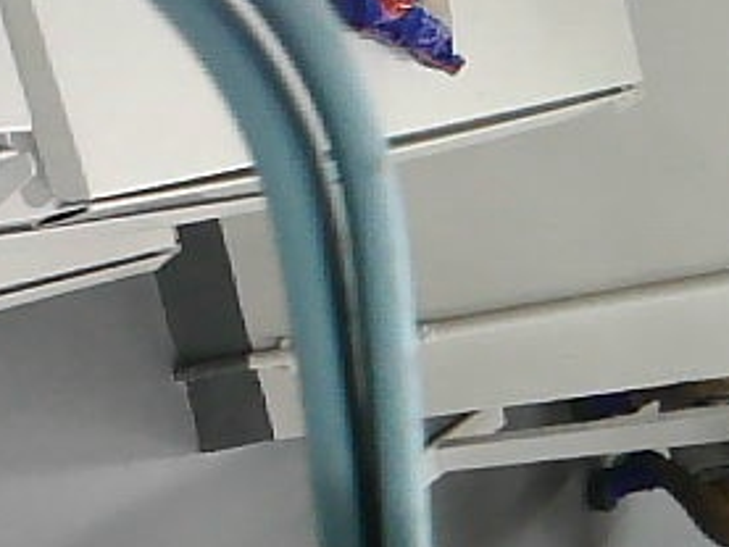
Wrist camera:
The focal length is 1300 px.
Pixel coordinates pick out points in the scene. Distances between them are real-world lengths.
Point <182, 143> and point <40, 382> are 946mm apart.
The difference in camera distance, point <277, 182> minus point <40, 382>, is -1327mm.
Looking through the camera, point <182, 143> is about 534mm away.
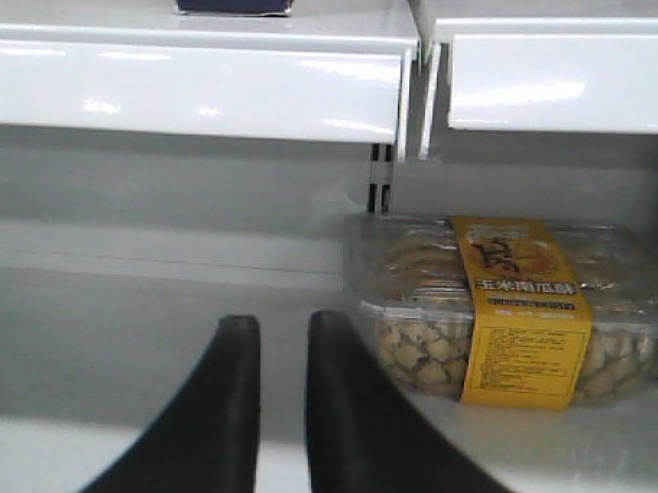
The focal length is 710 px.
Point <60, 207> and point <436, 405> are 380mm apart.
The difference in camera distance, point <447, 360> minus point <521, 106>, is 299mm.
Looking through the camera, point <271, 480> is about 467mm away.
